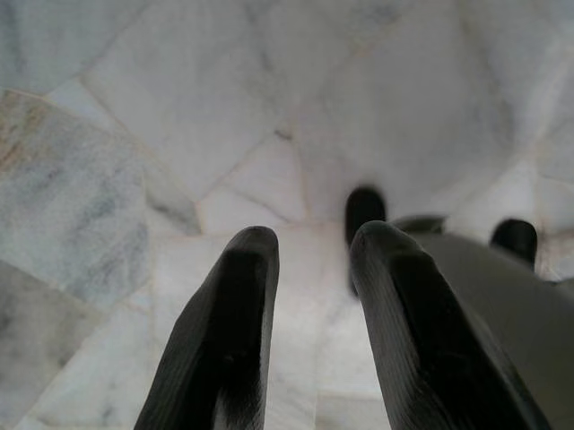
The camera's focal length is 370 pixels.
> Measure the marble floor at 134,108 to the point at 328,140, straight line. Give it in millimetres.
353 millimetres
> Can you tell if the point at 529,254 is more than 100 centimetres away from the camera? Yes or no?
no
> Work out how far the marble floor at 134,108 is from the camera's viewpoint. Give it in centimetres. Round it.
66 centimetres
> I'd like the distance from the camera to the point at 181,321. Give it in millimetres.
75 millimetres
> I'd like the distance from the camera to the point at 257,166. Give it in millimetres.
648 millimetres
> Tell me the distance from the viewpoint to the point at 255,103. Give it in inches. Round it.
25 inches
